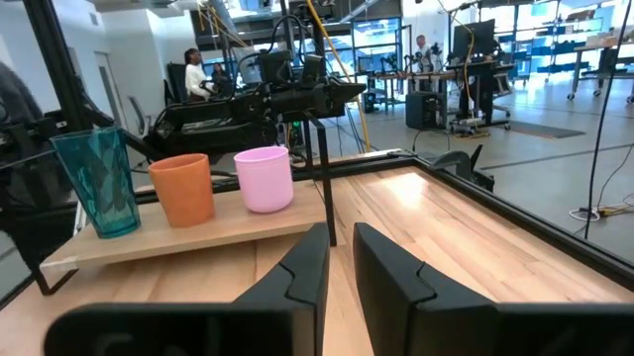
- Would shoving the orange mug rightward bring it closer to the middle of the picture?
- yes
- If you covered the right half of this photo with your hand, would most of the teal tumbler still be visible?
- yes
